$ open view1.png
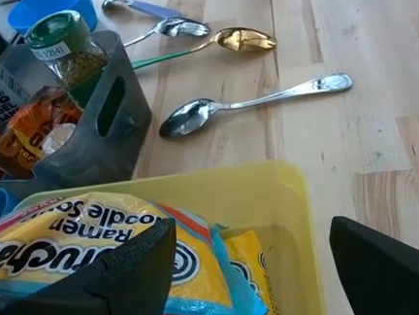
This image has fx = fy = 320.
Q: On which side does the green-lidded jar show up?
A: left
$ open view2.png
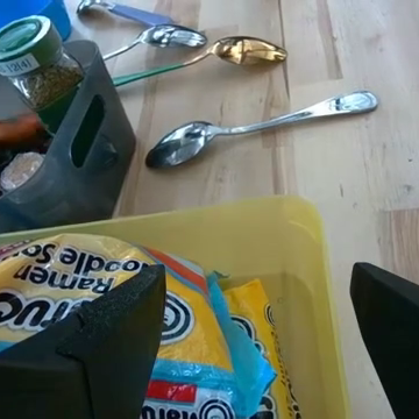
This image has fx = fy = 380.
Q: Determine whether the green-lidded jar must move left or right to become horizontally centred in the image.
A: right
